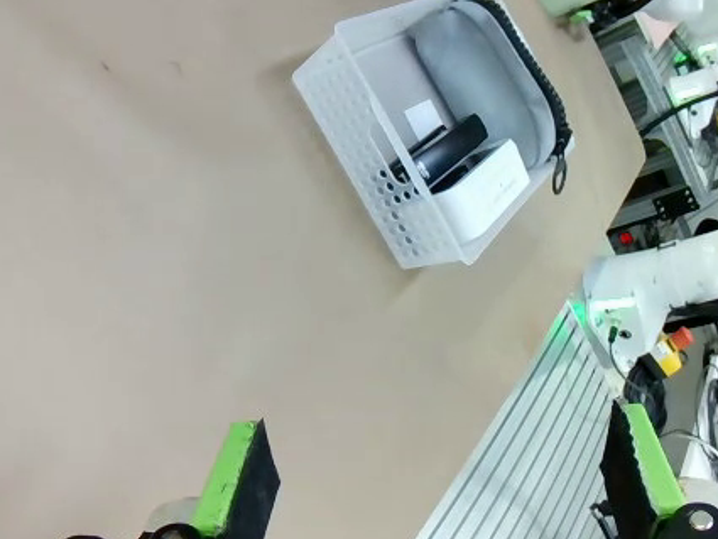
**Question:** Measure the straight-line distance from the spot at x=125, y=125 to the spot at x=323, y=386. [centimetres]
**Answer:** 23.3 centimetres

**Question:** I need the depth offset of the spot at x=578, y=394 relative to the spot at x=39, y=360, please. [centimetres]
**Answer:** 63.3 centimetres

**Question:** Camera distance of the spot at x=81, y=9? [centimetres]
**Answer:** 37.4 centimetres

**Question:** What's farther from the viewpoint: the spot at x=529, y=524 or the spot at x=210, y=146?
**Answer:** the spot at x=529, y=524

**Question:** Where along the depth axis is the spot at x=125, y=125, counting from the camera? [centimetres]
**Answer:** 38.5 centimetres

**Question:** How far is the spot at x=323, y=386 from where the picture was taken? [centimetres]
**Answer:** 45.1 centimetres

